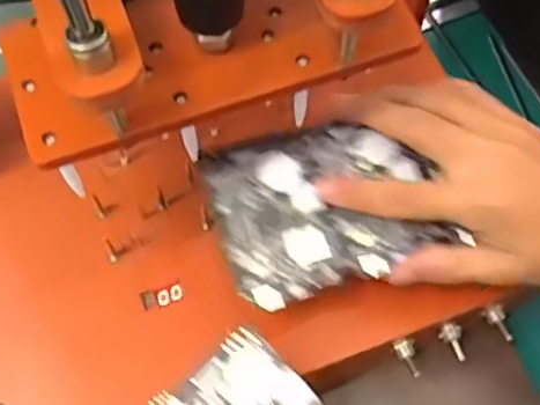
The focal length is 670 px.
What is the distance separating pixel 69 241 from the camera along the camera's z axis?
1.283 ft

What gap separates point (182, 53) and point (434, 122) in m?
0.131

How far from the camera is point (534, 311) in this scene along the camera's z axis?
0.447 m

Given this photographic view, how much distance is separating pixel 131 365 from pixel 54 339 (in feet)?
0.143

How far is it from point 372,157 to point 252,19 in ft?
0.326

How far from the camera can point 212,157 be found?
0.338m

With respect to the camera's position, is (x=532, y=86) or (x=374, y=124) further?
(x=532, y=86)

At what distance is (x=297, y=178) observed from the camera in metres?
0.341

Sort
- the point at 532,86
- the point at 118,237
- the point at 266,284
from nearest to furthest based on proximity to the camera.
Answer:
the point at 266,284 < the point at 118,237 < the point at 532,86

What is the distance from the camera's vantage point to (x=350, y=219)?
33.7cm

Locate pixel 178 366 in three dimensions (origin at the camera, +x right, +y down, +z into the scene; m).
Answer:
(-0.050, 0.090, 0.368)

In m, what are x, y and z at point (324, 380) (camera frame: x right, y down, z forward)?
(0.033, 0.109, 0.407)

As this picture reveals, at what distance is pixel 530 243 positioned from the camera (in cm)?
31.7

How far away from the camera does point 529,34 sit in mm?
519

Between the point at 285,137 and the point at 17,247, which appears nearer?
the point at 285,137

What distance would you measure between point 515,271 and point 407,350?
8.9 centimetres

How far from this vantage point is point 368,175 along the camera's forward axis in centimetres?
35.0

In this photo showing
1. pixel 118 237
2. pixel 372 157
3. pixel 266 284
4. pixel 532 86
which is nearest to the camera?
pixel 266 284

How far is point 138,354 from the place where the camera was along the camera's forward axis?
1.206ft

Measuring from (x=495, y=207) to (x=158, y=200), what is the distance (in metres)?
0.191

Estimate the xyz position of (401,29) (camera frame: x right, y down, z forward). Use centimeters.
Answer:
(6.0, -7.9, 30.2)

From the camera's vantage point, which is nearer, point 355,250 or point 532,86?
point 355,250

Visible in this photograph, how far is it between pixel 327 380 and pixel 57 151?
0.729 ft
